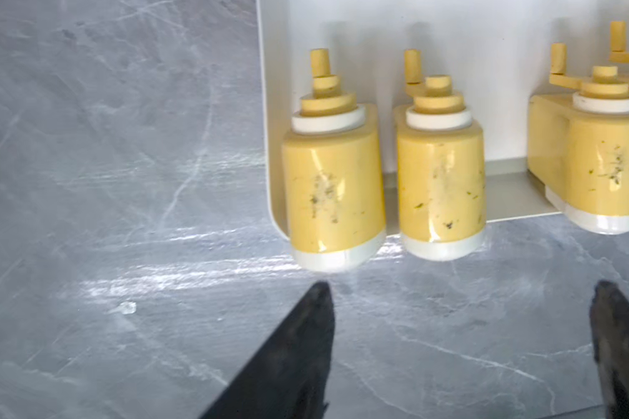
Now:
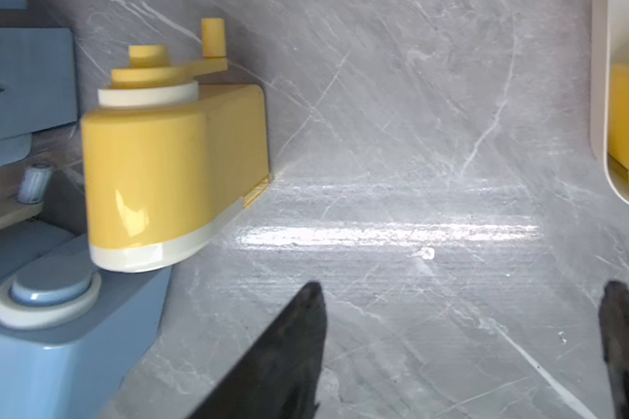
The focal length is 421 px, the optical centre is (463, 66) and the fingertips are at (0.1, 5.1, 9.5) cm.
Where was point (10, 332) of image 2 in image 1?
out of view
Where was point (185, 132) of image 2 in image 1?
out of view
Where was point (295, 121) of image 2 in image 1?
out of view
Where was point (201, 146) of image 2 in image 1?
out of view
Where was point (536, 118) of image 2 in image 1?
[239, 164]
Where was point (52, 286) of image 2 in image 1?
out of view
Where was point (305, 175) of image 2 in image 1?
out of view
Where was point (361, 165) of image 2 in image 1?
[44, 225]
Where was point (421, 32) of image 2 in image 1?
[107, 86]
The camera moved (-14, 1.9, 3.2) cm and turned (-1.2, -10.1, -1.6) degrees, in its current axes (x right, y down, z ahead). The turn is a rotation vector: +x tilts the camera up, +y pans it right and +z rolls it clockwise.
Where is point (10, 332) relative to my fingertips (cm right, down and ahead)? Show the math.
Match in image 1: out of view, so can't triangulate
Depth by eye ~ 17.8 cm
Right of the camera ~ -19.2 cm
Down from the camera ~ 10.6 cm
From the fingertips = (right, down, depth) - fingertips = (-19.2, 10.6, 17.8) - (0.1, 5.1, 9.5) = (-19.3, 5.5, 8.3) cm
Would closing now pinch that exact spot? no
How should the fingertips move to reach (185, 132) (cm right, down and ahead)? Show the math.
Match in image 1: out of view, so can't triangulate
Depth by eye ~ 17.7 cm
Right of the camera ~ -11.7 cm
Down from the camera ~ 2.6 cm
From the fingertips = (right, down, depth) - fingertips = (-11.7, 2.6, 17.7) - (0.1, 5.1, 9.5) = (-11.8, -2.5, 8.2) cm
Would closing now pinch that exact spot? no
